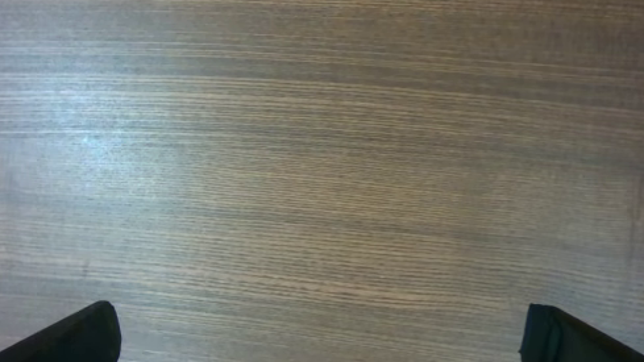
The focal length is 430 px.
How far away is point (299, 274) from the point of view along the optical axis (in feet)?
0.987

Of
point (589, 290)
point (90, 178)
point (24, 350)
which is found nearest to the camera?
point (24, 350)

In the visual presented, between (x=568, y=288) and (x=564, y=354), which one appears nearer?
(x=564, y=354)

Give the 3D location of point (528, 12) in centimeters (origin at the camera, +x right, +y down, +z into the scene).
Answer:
(14.4, -11.8, 29.1)

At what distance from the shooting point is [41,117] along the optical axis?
31.9 cm

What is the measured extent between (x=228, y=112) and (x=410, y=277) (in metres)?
0.173

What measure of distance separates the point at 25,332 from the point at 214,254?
153mm

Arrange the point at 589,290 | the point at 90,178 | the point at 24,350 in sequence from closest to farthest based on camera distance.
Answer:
1. the point at 24,350
2. the point at 589,290
3. the point at 90,178

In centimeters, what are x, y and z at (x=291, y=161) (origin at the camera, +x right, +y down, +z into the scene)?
(-2.1, -1.4, 30.3)

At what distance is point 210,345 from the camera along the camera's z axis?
305 millimetres

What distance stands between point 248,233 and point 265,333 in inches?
2.79

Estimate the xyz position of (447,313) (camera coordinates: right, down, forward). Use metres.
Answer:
(0.085, 0.091, 0.292)

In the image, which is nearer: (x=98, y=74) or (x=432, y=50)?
(x=432, y=50)

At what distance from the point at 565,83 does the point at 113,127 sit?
32.3cm

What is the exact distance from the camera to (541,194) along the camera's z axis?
288mm

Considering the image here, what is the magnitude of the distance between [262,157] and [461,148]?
13.9 cm

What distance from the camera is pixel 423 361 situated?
29.3 centimetres

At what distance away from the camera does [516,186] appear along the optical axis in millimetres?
289

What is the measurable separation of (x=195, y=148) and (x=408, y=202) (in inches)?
6.16

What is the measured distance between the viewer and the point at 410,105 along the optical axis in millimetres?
296

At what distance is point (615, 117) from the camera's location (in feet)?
0.934

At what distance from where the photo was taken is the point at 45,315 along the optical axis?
1.037ft
